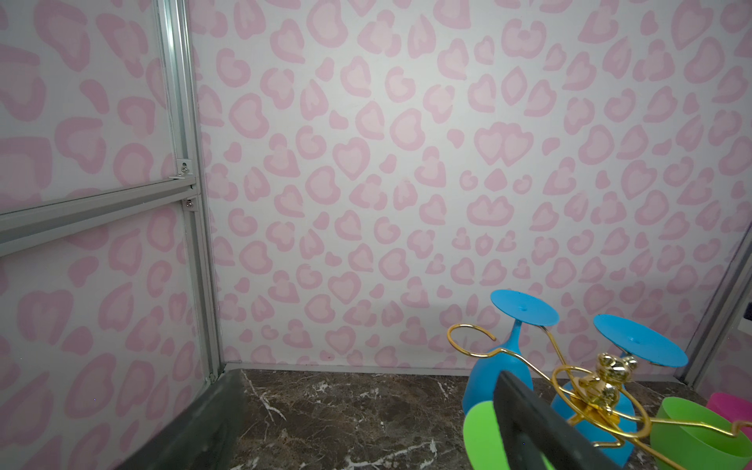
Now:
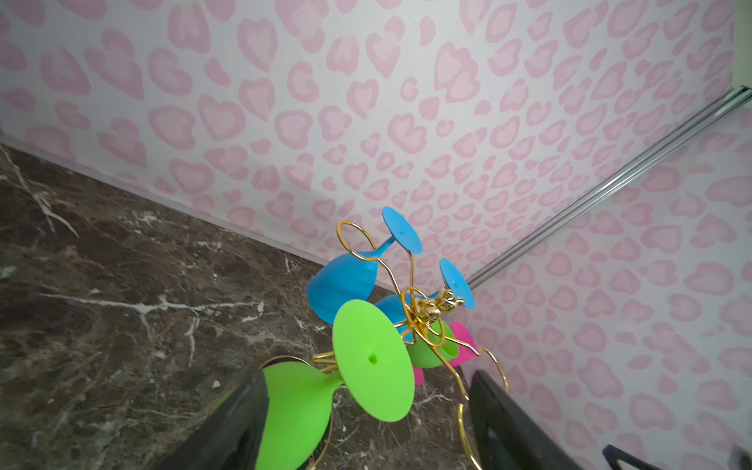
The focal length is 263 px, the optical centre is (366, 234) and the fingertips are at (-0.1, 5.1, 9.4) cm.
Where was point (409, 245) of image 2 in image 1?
[538, 319]
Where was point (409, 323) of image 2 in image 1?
[581, 416]
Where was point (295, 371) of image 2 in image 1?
out of view
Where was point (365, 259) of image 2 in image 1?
[489, 355]
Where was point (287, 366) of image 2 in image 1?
out of view
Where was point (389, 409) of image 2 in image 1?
out of view
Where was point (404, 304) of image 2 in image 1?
[564, 391]
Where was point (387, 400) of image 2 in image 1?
out of view
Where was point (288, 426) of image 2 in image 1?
out of view
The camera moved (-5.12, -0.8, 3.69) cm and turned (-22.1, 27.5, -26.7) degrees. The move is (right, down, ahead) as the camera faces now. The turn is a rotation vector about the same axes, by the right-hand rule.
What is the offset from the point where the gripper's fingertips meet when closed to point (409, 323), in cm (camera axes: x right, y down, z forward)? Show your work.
In image 1: (581, 416)
Lens distortion: small, but non-square pixels can throw off triangulation
Estimated depth ≈ 27.9 cm
Right of the camera ≈ 4.6 cm
Down from the camera ≈ 8.8 cm
Offset = (right, down, depth) − fingertips = (4.6, 8.8, 27.9) − (-0.1, 5.1, 9.4) = (4.7, 3.7, 18.5) cm
Is that point where the fingertips would close? no
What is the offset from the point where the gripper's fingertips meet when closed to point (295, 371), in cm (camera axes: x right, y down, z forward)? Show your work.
In image 1: out of view, so can't triangulate
Estimated depth ≈ 21.4 cm
Right of the camera ≈ -5.7 cm
Down from the camera ≈ 10.4 cm
Offset = (right, down, depth) − fingertips = (-5.7, 10.4, 21.4) − (-0.1, 5.1, 9.4) = (-5.6, 5.3, 12.0) cm
Is that point where the fingertips would close? no
